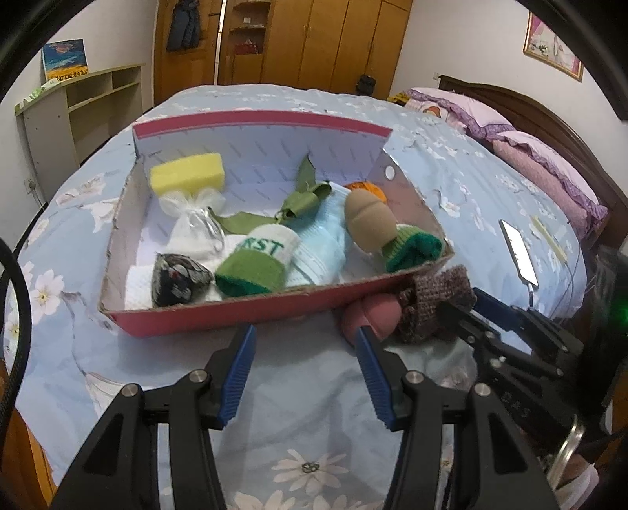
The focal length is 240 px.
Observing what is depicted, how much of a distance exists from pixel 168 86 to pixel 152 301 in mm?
3516

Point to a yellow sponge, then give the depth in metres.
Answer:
(188,172), 0.180 metres

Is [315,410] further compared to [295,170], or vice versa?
[295,170]

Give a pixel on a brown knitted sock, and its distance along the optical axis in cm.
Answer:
(431, 306), 16.0 cm

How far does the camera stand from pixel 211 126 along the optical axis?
18.5cm

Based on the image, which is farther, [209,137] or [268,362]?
[209,137]

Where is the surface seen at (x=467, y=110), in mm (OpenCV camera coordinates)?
(919, -884, 894)

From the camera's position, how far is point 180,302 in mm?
130

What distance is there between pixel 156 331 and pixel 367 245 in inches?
6.81

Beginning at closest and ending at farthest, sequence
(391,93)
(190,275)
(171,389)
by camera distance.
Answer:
(171,389)
(190,275)
(391,93)

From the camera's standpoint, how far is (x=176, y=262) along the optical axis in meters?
0.13

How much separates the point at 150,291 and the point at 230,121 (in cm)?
16.5

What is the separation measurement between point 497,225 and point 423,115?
1.06m

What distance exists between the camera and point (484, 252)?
0.915 ft

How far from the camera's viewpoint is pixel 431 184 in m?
0.37

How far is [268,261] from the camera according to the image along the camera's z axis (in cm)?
15.1

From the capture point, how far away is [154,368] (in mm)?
135

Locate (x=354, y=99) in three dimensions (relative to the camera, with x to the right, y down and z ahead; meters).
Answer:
(0.283, -0.944, 1.079)

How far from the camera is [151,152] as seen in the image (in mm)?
181

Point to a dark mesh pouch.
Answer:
[179, 284]

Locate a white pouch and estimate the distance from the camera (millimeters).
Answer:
(196, 227), 177 millimeters

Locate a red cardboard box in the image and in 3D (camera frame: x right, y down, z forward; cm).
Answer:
[251,314], at (-3.4, 3.0, 15.2)
